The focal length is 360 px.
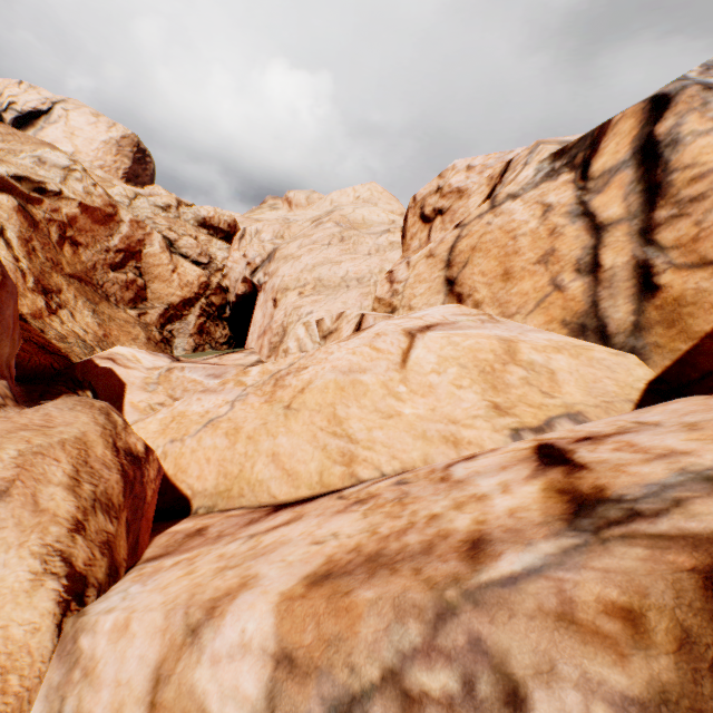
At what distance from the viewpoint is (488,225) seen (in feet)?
36.0

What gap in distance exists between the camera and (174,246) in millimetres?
23141

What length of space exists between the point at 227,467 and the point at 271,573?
15.4 ft

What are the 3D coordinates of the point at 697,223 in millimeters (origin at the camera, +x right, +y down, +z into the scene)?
(6413, -2500, 6695)

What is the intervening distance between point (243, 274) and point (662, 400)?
20.8 metres

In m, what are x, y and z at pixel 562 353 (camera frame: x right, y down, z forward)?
(4.18, -0.06, 7.25)

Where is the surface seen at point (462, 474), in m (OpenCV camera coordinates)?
(1.24, 1.37, 4.14)

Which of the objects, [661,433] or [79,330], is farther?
[79,330]

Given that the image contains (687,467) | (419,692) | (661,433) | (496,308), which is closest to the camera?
(419,692)

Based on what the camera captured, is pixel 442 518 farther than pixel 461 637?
Yes

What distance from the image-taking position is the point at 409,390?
7395 mm

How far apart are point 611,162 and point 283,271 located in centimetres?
1337

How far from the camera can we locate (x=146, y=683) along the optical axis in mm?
2387

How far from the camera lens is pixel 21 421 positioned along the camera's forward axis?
4117mm

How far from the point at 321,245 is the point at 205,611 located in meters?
18.0

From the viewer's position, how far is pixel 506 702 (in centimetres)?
155

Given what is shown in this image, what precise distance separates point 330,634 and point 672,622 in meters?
1.66

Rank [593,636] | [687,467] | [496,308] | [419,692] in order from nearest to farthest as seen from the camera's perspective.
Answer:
[593,636] < [419,692] < [687,467] < [496,308]

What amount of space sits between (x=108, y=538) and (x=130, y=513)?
0.63 m

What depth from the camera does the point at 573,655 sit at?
1.55 m

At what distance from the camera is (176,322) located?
22.9 m

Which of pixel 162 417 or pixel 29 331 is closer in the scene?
pixel 162 417

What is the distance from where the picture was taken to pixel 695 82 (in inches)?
299
